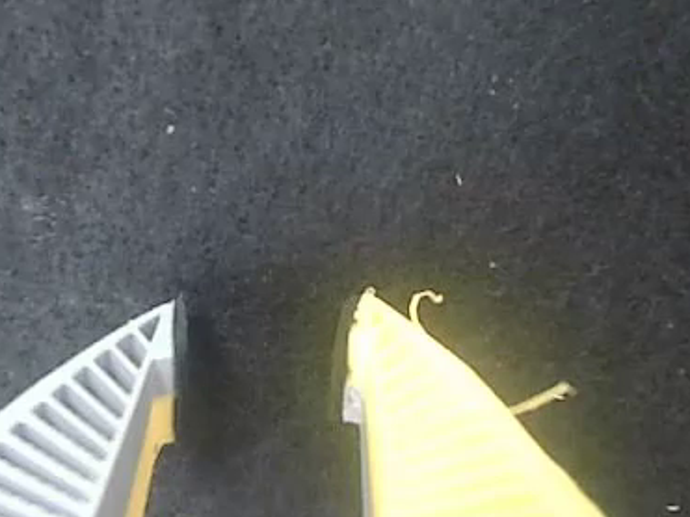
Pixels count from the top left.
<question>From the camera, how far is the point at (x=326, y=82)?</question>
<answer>4.5 inches</answer>
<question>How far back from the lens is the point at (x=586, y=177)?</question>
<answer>4.7 inches</answer>
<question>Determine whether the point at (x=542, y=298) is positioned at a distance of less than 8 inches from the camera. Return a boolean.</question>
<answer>true</answer>
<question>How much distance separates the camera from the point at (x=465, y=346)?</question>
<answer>4.8 inches</answer>
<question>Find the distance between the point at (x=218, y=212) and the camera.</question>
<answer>4.6 inches</answer>
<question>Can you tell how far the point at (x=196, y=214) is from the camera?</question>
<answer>4.6 inches</answer>
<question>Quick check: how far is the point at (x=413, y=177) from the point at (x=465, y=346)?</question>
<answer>1.0 inches</answer>
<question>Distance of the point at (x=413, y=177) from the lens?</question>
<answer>4.6 inches</answer>
